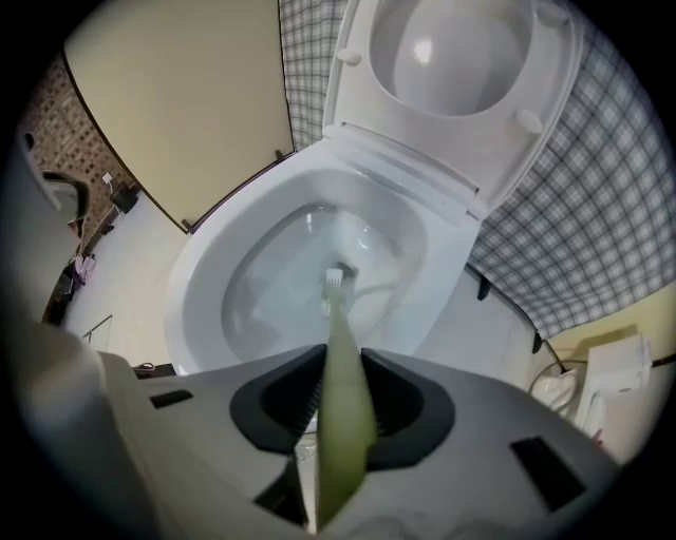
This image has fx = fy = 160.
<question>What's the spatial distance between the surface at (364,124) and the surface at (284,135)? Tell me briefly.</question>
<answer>The surface at (364,124) and the surface at (284,135) are 89.7 cm apart.</answer>
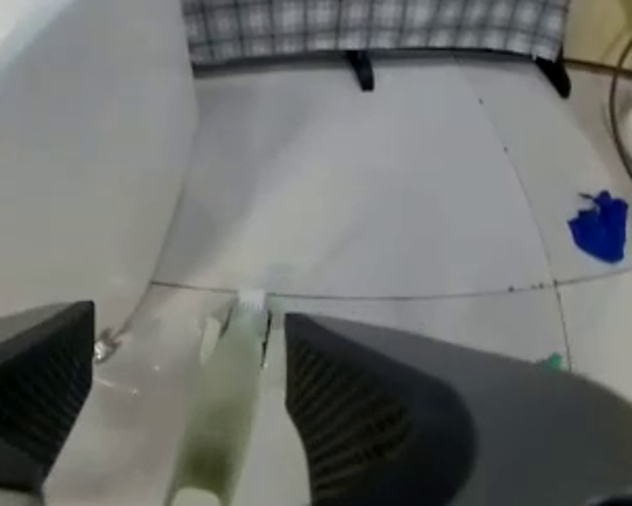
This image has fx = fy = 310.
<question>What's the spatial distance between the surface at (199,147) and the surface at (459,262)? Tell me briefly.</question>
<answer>The surface at (199,147) and the surface at (459,262) are 51.6 cm apart.</answer>
